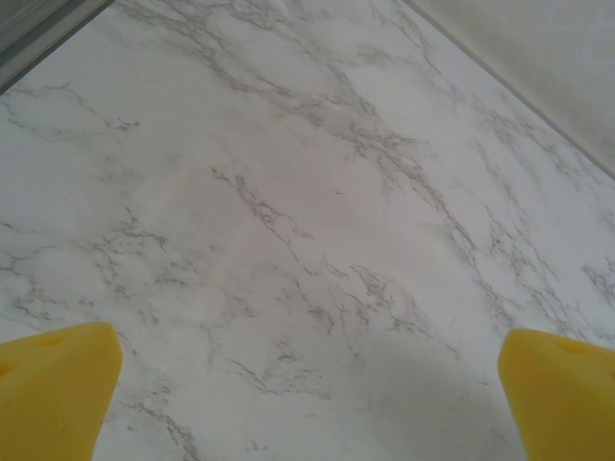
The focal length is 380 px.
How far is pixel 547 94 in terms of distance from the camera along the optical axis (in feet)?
1.65

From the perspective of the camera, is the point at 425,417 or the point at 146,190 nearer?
the point at 146,190

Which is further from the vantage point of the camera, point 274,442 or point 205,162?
point 205,162

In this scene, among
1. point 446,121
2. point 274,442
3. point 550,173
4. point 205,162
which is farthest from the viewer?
point 550,173

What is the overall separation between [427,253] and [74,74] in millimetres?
329

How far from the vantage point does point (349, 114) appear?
14.42 inches

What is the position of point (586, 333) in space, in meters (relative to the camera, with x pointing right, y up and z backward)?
(0.313, -0.116, -0.412)

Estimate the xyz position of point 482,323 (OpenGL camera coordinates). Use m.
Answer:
(0.171, -0.090, -0.360)

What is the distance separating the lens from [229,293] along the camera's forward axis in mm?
276

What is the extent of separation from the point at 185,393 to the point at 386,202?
23.3 centimetres

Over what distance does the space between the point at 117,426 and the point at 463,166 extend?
0.39 m

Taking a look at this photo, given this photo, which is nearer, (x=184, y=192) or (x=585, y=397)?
(x=585, y=397)

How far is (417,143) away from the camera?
15.43 inches

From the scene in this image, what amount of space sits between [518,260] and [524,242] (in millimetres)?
26

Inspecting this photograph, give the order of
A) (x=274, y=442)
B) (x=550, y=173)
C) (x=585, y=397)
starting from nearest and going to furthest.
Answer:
(x=585, y=397)
(x=274, y=442)
(x=550, y=173)

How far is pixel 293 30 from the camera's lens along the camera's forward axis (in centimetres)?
37.0

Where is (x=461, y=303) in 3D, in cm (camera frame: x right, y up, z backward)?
(14.9, -7.1, -35.6)

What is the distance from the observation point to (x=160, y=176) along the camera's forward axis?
11.03 inches

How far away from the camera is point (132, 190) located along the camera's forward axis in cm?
26.9

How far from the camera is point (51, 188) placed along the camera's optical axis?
25.0cm

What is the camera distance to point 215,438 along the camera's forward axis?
0.25 m

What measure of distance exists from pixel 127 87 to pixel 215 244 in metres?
0.14
